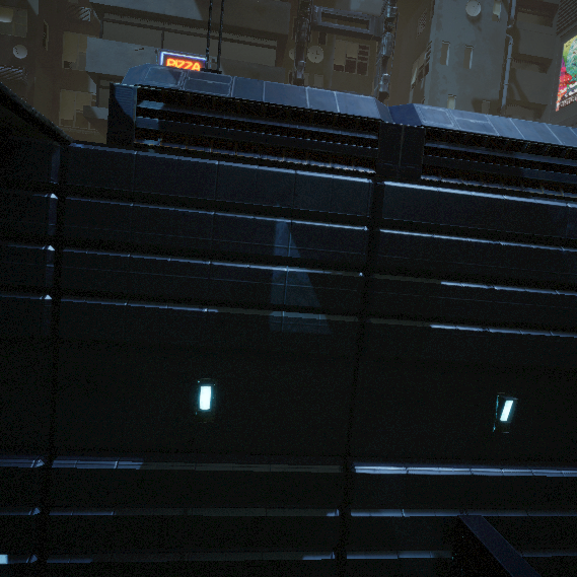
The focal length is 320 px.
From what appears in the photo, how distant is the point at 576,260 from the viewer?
7.40m

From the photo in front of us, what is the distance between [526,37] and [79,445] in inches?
1268

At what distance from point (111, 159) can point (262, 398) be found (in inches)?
215

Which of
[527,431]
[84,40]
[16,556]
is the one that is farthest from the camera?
[84,40]

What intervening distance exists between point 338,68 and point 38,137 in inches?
779

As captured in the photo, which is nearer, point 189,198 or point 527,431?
point 189,198

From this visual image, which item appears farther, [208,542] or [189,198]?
[208,542]

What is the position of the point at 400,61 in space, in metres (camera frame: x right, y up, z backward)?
(8.06, 16.58, -24.03)

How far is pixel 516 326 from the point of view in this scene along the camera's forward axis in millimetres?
7523

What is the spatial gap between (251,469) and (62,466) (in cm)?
362

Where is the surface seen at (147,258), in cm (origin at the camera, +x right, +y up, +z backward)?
(-268, 57, -601)

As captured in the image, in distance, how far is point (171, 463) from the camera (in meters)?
6.39

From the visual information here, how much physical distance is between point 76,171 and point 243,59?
1338 cm

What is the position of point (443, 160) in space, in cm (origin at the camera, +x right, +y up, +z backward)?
(337, 279, -726)

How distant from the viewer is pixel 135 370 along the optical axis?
630cm

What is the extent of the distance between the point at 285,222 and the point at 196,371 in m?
3.48

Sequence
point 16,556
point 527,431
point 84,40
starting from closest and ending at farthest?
1. point 16,556
2. point 527,431
3. point 84,40

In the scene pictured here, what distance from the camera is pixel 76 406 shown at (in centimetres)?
617

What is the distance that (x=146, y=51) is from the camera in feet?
47.6

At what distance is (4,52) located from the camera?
14.9m

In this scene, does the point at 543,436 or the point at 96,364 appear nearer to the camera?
the point at 96,364

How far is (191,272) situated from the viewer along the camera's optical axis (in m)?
6.15

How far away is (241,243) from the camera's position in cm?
626
